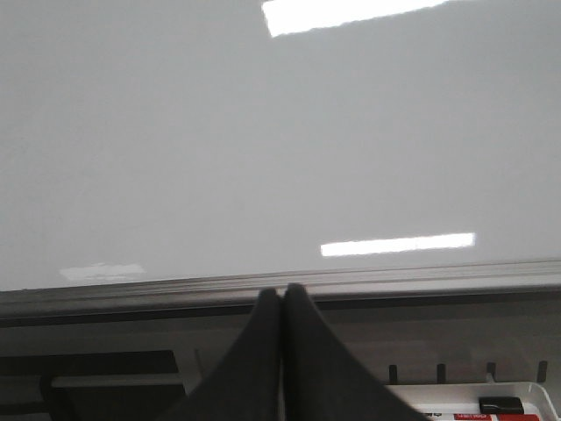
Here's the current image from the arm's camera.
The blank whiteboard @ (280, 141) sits 12.8 in from the camera.
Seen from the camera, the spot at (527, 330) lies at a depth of 12.7 in.
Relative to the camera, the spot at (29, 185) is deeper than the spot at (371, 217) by 2.1 in.
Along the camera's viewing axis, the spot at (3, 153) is 14.5 in out.
